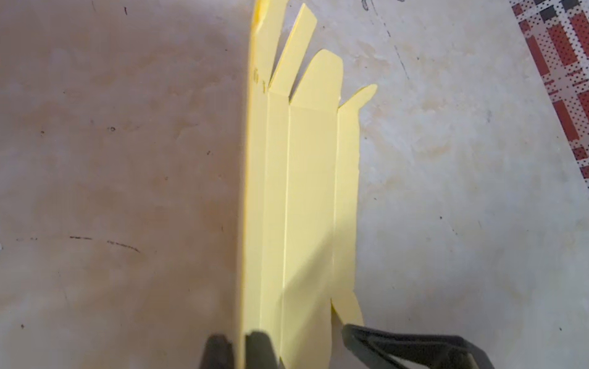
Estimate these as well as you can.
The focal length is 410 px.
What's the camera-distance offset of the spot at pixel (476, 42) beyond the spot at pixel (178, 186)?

0.326 m

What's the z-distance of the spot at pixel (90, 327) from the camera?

0.256 m

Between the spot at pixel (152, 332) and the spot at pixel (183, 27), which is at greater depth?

the spot at pixel (183, 27)

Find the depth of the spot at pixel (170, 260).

0.295 m

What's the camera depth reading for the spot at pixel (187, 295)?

0.299 m

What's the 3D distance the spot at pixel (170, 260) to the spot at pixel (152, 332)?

0.044 m

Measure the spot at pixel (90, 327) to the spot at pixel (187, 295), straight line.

0.067 m

